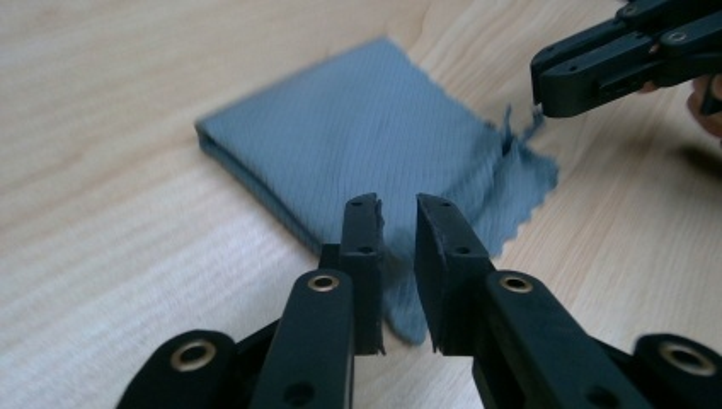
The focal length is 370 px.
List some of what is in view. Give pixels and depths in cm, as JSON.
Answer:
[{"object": "cloth", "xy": [358, 128], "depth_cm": 17.4}]

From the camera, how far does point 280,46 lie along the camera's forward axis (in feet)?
0.672

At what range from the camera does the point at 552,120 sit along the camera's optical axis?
21.8 cm

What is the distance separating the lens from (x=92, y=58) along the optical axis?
17.0 cm

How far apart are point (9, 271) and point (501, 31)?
303 millimetres

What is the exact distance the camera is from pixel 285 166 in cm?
15.2

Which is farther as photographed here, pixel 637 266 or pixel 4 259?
pixel 637 266

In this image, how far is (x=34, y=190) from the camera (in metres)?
0.128

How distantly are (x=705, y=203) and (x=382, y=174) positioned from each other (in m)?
0.187

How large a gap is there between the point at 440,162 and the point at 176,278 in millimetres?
119

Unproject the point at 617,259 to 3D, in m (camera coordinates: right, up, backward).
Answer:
(0.116, -0.025, -0.166)

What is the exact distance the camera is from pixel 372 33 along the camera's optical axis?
0.762 ft

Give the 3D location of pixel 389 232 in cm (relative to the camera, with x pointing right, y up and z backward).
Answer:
(1.0, -1.0, -13.7)

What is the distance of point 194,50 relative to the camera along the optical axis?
189mm

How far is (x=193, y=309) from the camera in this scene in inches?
4.59

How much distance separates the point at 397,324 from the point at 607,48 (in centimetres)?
14.0

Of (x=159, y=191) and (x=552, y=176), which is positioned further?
(x=552, y=176)

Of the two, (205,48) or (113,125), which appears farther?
(205,48)
